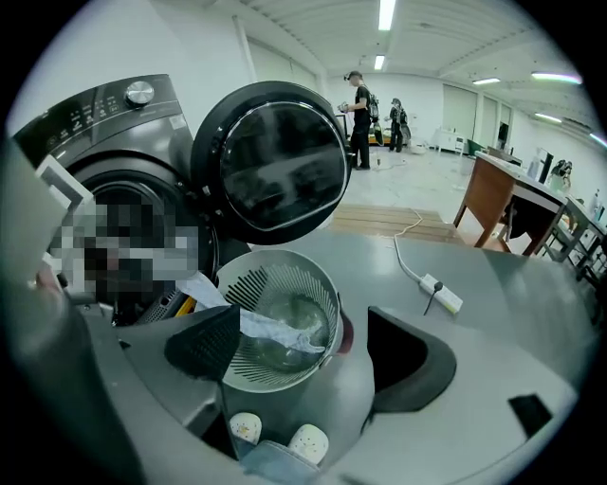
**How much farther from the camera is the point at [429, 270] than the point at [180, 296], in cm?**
20.4 cm

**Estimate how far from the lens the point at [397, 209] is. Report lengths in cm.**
116.2 cm

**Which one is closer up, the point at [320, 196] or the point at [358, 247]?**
the point at [320, 196]

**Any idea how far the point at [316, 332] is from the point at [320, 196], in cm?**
45.0 cm

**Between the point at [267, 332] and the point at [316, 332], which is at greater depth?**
the point at [316, 332]

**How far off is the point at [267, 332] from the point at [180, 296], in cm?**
26.1 cm

